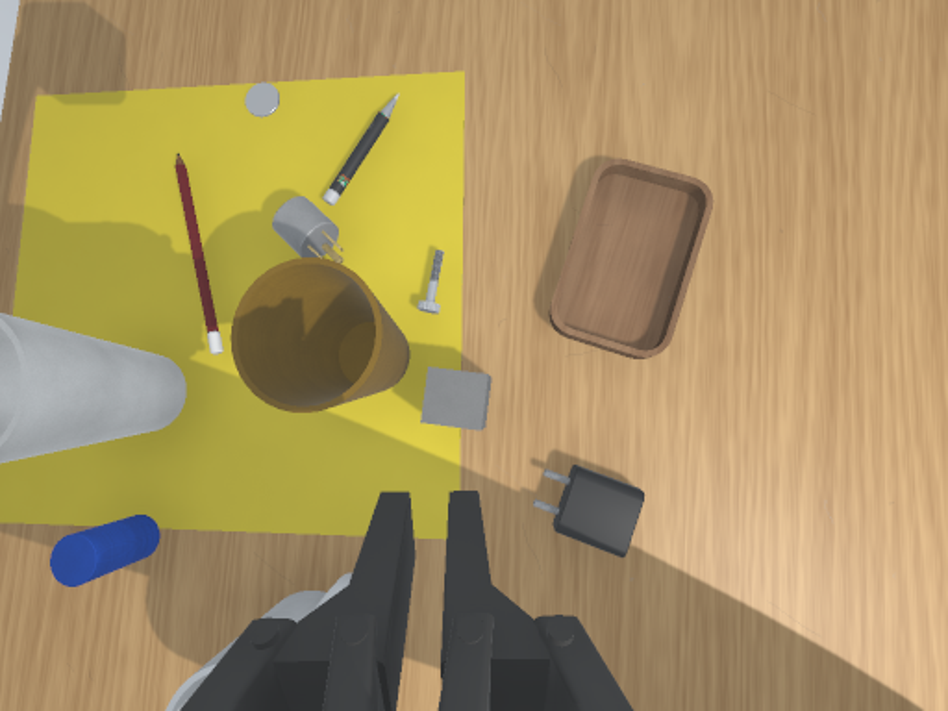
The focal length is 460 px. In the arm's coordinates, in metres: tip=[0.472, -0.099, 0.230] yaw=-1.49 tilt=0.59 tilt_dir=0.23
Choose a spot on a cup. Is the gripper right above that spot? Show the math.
Cup: at (315, 337)
Going straight down, the gripper lands at: (484, 449)
Gap right in the picture ~ -0.099 m
Gap up in the picture ~ 0.069 m
Picture right, in the arm's axes = (cos(yaw), sin(yaw)) = (cos(-1.49), sin(-1.49)) = (0.081, -0.997)
Picture up, in the arm's axes = (-sin(yaw), cos(yaw)) = (0.997, 0.081)
Move = gap right * picture right + gap up * picture up = -0.099 * (0.081, -0.997) + 0.069 * (0.997, 0.081) = (0.061, 0.104) m
Goal = tip + move = (0.472, -0.099) + (0.061, 0.104) = (0.533, 0.005) m
Distance to move = sqrt(0.061**2 + 0.104**2) = 0.121 m
Lined up (within 0.02 m)? 0.121 >= 0.02, so no
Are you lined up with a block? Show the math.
Block: at (456, 399)
Going straight down, the gripper lands at: (484, 449)
Gap right in the picture ~ -0.013 m
Gap up in the picture ~ 0.032 m
Picture right, in the arm's axes = (cos(yaw), sin(yaw)) = (cos(-1.49), sin(-1.49)) = (0.081, -0.997)
Picture up, in the arm's axes = (-sin(yaw), cos(yaw)) = (0.997, 0.081)
Move = gap right * picture right + gap up * picture up = -0.013 * (0.081, -0.997) + 0.032 * (0.997, 0.081) = (0.031, 0.016) m
Goal = tip + move = (0.472, -0.099) + (0.031, 0.016) = (0.503, -0.083) m
Distance to move = sqrt(0.031**2 + 0.016**2) = 0.035 m
Lined up (within 0.02 m)? 0.035 >= 0.02, so no
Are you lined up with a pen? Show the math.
Pen: at (360, 154)
Going straight down, the gripper lands at: (484, 449)
Gap right in the picture ~ -0.083 m
Gap up in the picture ~ 0.197 m
Picture right, in the arm's axes = (cos(yaw), sin(yaw)) = (cos(-1.49), sin(-1.49)) = (0.081, -0.997)
Picture up, in the arm's axes = (-sin(yaw), cos(yaw)) = (0.997, 0.081)
Move = gap right * picture right + gap up * picture up = -0.083 * (0.081, -0.997) + 0.197 * (0.997, 0.081) = (0.190, 0.099) m
Goal = tip + move = (0.472, -0.099) + (0.190, 0.099) = (0.662, 0.000) m
Distance to move = sqrt(0.190**2 + 0.099**2) = 0.214 m
Lined up (within 0.02 m)? 0.214 >= 0.02, so no
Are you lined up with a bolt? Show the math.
Bolt: at (432, 286)
Going straight down, the gripper lands at: (484, 449)
Gap right in the picture ~ -0.033 m
Gap up in the picture ~ 0.105 m
Picture right, in the arm's axes = (cos(yaw), sin(yaw)) = (cos(-1.49), sin(-1.49)) = (0.081, -0.997)
Picture up, in the arm's axes = (-sin(yaw), cos(yaw)) = (0.997, 0.081)
Move = gap right * picture right + gap up * picture up = -0.033 * (0.081, -0.997) + 0.105 * (0.997, 0.081) = (0.102, 0.041) m
Goal = tip + move = (0.472, -0.099) + (0.102, 0.041) = (0.574, -0.058) m
Distance to move = sqrt(0.102**2 + 0.041**2) = 0.110 m
Lined up (within 0.02 m)? 0.110 >= 0.02, so no
